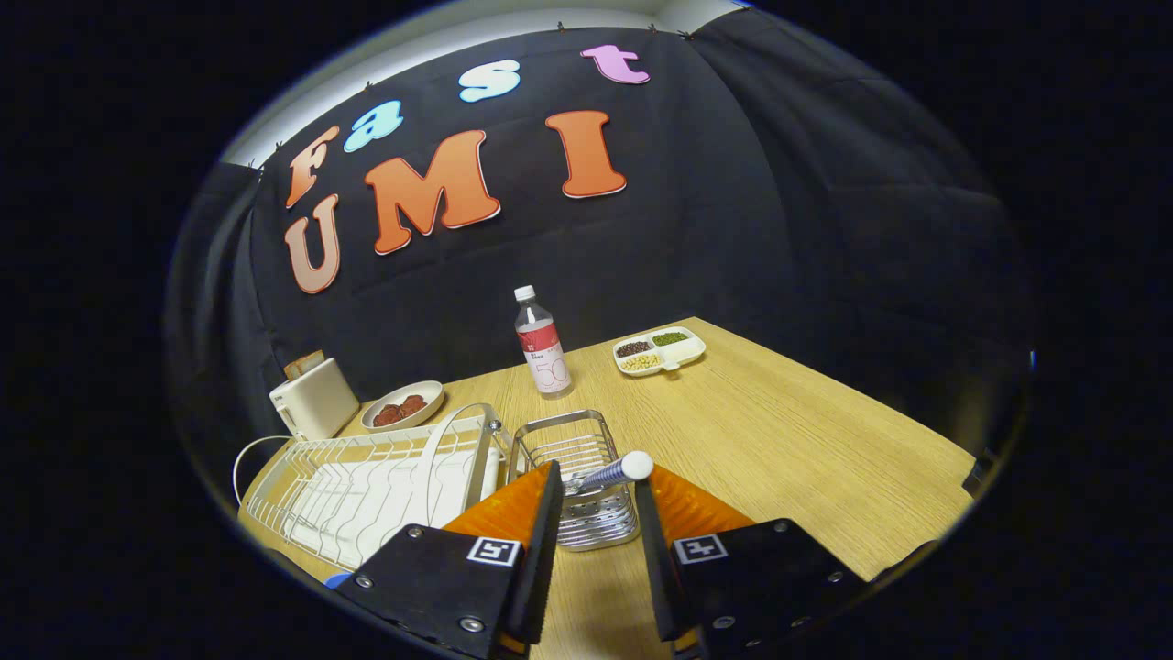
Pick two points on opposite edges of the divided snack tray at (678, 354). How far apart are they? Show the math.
Real span: about 16.0 cm
Opposite edges: (616, 362), (702, 340)
Span in the image = sqrt((702 - 616)^2 + (362 - 340)^2) = 89 px
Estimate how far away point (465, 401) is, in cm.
52.7
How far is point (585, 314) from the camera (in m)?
0.73
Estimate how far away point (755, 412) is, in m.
0.31
